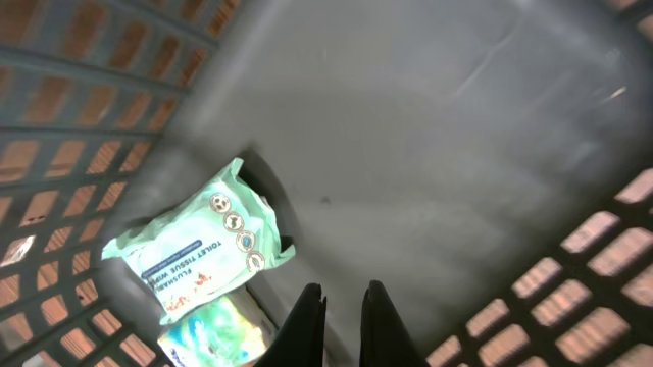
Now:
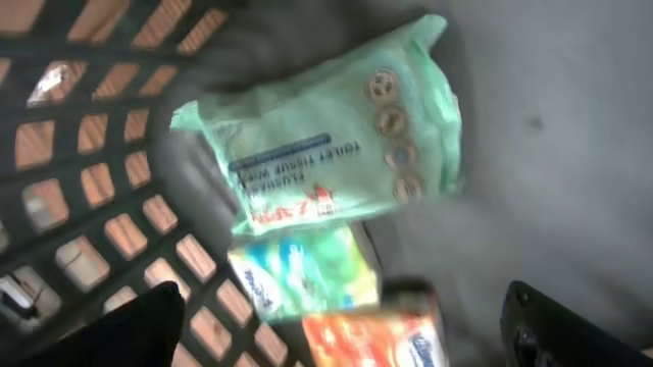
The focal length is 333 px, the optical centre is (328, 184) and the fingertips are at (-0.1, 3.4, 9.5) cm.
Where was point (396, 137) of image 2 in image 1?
[240, 231]
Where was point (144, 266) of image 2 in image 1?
[93, 364]
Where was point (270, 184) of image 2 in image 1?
[170, 281]
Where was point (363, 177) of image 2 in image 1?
[228, 262]
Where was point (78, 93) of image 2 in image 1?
[32, 253]
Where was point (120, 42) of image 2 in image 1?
[55, 218]
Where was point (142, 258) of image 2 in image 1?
[90, 359]
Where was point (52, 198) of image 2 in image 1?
[20, 327]
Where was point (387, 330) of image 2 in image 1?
out of view
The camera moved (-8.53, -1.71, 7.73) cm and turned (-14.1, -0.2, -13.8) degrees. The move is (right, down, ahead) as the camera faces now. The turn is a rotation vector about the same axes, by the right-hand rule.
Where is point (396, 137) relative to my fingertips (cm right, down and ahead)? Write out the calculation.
Match in image 1: (240, 231)
Lens distortion: small
With the camera's turn undone = (240, 231) rotated by (14.1, 0.2, 13.8) degrees = (242, 127)
Shift in x = 242 - 396 = -154 px
Pixels from centre = 242 - 328 = -86 px
Depth = (focal length * move right - pixels from centre * move ahead) / shift = (333 * (-8.53) - (-86) * 7.73) / (-154) = (-2840.49 - (-664.78)) / (-154) = -2175.71 / (-154) = 14.1 cm
Right of the camera = (x - centre x) * depth / focal length = (396 - 328) * 14.1 / 333 = 2.9 cm
Down from the camera = (y - centre y) * depth / focal length = (137 - 184) * 14.1 / 333 = -2.0 cm
From the fingertips = (right, down, depth) - fingertips = (2.9, -2.0, 14.1) - (-0.1, 3.4, 9.5) = (3.0, -5.4, 4.6) cm
Between the fingers? no
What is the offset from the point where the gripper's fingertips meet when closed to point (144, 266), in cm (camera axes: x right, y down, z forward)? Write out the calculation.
Match in image 1: (93, 364)
Lens distortion: small
With the camera's turn undone = (93, 364) rotated by (14.1, 0.2, 13.8) degrees = (88, 215)
Shift in x = 88 - 144 = -56 px
Pixels from centre = 88 - 328 = -240 px
Depth = (focal length * move right - pixels from centre * move ahead) / shift = (333 * (-8.53) - (-240) * 7.73) / (-56) = (-2840.49 - (-1855.2)) / (-56) = -985.29 / (-56) = 17.6 cm
Right of the camera ~ -9.9 cm
Down from the camera ~ 4.4 cm
From the fingertips = (right, down, depth) - fingertips = (-9.9, 4.4, 17.6) - (-0.1, 3.4, 9.5) = (-9.8, 1.0, 8.1) cm
Between the fingers? no
